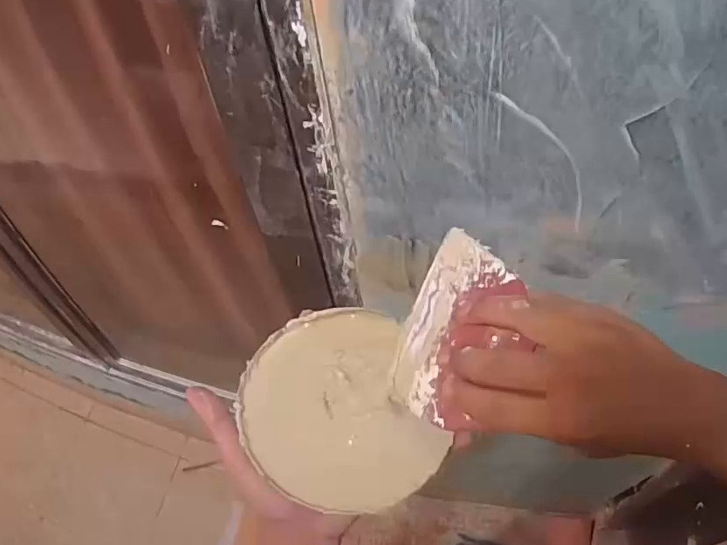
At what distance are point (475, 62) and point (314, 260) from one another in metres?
0.334

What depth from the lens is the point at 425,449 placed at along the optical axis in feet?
1.145

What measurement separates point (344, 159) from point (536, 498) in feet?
4.069

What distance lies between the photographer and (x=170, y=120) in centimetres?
87.7

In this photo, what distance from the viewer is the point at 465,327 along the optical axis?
0.317m

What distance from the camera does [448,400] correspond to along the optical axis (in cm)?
31.4

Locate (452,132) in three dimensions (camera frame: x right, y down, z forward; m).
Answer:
(0.071, -0.110, 0.411)

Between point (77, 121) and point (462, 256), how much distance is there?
85.0 cm

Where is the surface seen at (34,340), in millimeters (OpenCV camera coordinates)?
(-960, 226, 1360)

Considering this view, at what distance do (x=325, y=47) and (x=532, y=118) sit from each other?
0.164 meters

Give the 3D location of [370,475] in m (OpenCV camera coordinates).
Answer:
(0.005, 0.137, 0.343)

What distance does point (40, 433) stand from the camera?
5.178 feet

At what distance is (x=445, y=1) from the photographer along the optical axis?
32.0 cm

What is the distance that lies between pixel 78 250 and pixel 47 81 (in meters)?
0.486

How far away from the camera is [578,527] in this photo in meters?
1.273

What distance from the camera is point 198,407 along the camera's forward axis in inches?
14.27

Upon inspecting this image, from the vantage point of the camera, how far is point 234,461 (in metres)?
0.350
